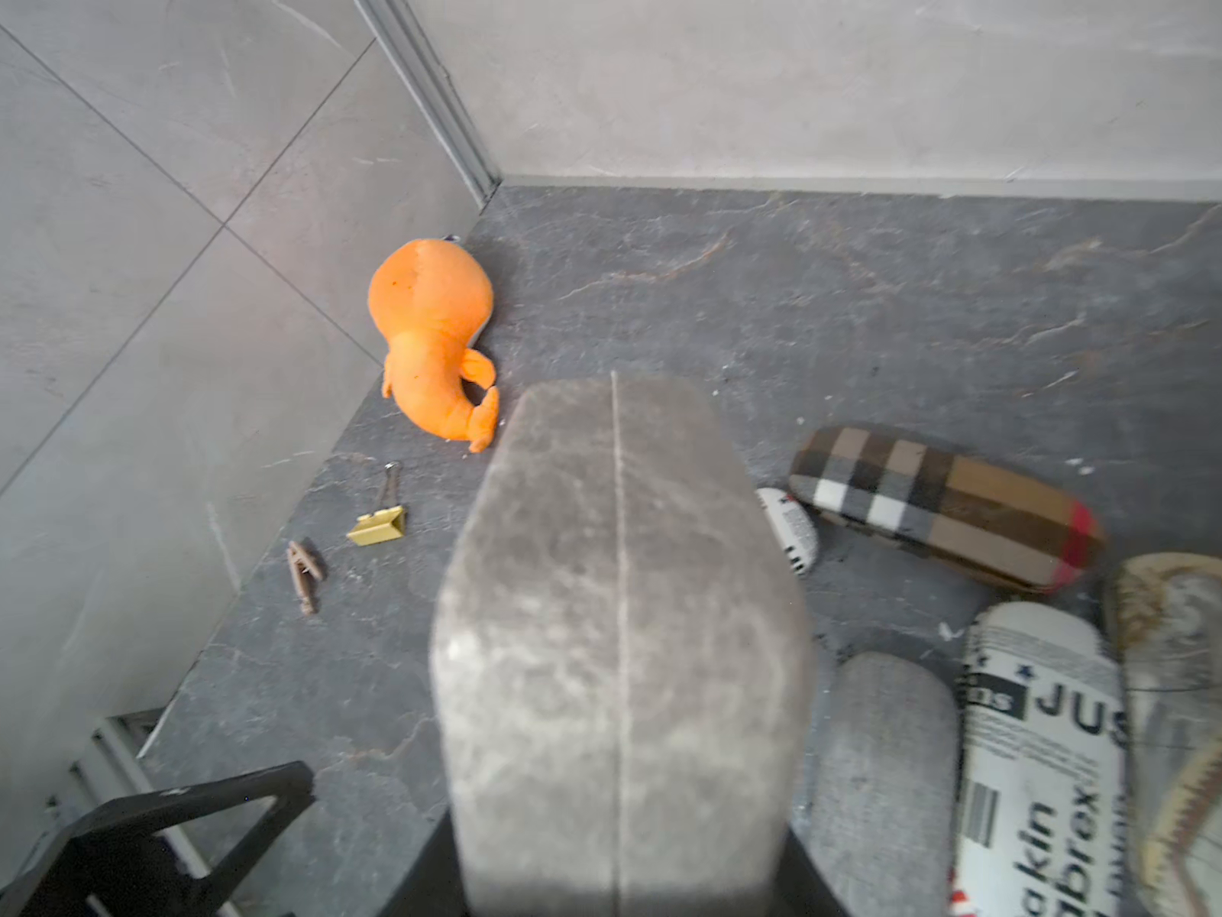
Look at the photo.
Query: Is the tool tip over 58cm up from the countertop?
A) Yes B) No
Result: B
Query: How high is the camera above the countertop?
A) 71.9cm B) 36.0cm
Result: B
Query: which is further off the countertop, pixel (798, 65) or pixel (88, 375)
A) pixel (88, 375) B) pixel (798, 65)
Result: A
